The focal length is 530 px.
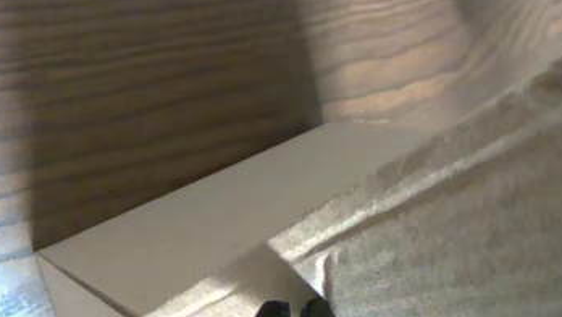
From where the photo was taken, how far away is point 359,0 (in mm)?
361

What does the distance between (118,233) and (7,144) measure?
0.056 m

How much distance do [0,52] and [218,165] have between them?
0.390 feet

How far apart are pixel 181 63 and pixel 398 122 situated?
0.661ft

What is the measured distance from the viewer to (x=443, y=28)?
1.474 feet

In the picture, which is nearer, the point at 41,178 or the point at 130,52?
the point at 41,178

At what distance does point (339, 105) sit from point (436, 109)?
0.446 ft

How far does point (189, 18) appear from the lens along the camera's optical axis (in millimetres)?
262

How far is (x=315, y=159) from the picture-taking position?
277 millimetres

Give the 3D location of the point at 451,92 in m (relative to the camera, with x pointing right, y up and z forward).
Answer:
(0.154, 0.059, 0.467)

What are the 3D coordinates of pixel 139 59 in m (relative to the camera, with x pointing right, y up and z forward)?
(-0.065, 0.046, 0.244)

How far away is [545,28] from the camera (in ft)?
2.080

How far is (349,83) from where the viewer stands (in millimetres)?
358

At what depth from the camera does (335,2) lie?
342 millimetres

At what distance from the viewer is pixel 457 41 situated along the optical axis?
46.8 cm

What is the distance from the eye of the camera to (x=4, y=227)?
0.208 metres

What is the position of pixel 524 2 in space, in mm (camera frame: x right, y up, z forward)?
(274, 175, 576)

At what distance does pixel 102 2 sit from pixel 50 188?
8.3 cm
